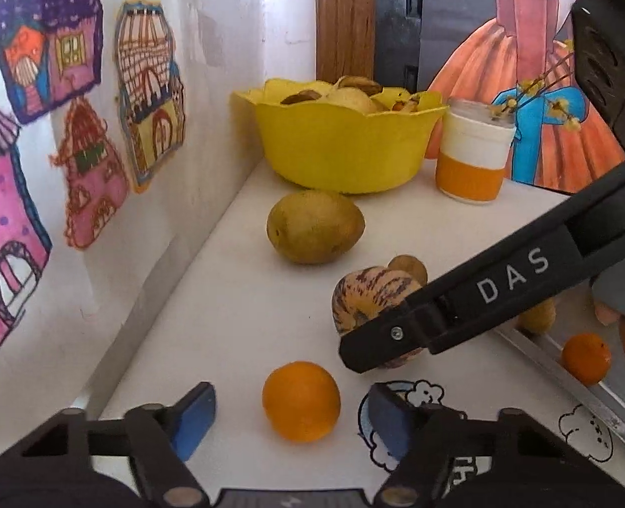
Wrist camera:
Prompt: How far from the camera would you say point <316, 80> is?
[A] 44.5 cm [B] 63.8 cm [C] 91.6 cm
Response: [A] 44.5 cm

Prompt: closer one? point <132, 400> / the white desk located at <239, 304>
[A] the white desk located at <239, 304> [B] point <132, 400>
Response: [B] point <132, 400>

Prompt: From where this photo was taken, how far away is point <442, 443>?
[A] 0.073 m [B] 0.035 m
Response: [A] 0.073 m

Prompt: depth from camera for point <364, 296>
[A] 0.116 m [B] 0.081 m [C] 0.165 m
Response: [C] 0.165 m

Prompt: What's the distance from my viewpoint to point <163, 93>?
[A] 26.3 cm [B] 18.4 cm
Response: [B] 18.4 cm

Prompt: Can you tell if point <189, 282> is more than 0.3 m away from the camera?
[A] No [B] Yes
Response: [A] No

